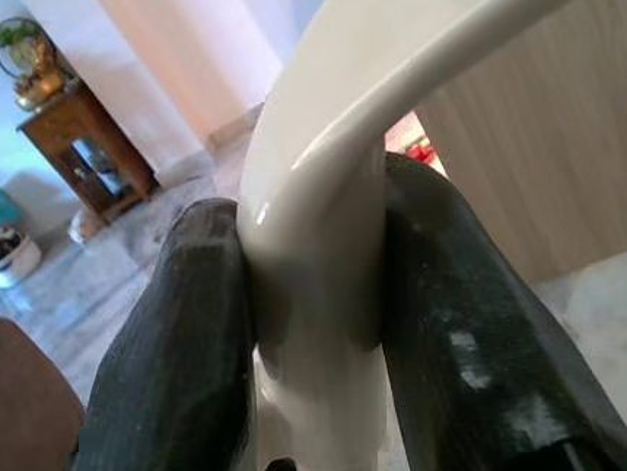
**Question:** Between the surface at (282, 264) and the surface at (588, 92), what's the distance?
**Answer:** about 40.2 inches

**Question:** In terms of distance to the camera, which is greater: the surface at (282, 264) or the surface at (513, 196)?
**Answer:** the surface at (513, 196)

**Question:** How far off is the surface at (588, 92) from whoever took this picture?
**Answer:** about 38.1 inches

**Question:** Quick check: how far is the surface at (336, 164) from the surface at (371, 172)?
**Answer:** about 0.2 inches

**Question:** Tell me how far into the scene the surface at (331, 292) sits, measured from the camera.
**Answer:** about 3.0 inches

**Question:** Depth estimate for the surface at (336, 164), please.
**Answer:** about 2.5 inches

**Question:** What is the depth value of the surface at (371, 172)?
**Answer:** about 2.7 inches

